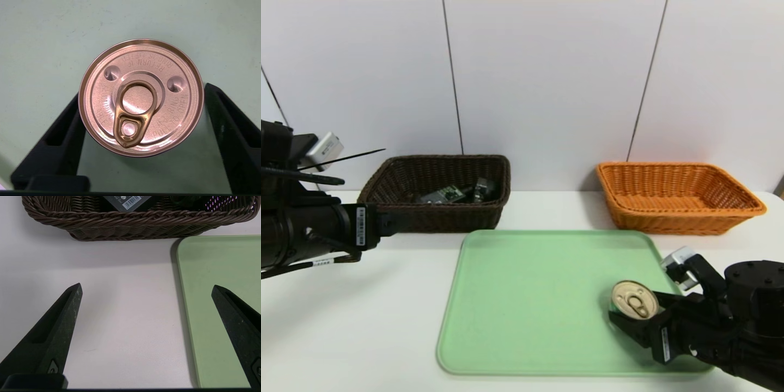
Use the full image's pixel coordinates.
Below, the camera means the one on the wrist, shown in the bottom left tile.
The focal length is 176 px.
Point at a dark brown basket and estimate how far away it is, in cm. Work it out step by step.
Pixel: (139, 222)
Edge pixels: (33, 218), (252, 218)
Apparent size = 252 - 33 = 219 px
Actual size ≈ 27.0 cm
Depth = focal length · actual size / apparent size = 176 · 27.0 / 219 = 21.7 cm
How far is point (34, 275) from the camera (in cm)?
27.2
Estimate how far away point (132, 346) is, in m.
0.260
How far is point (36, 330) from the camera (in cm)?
7.8
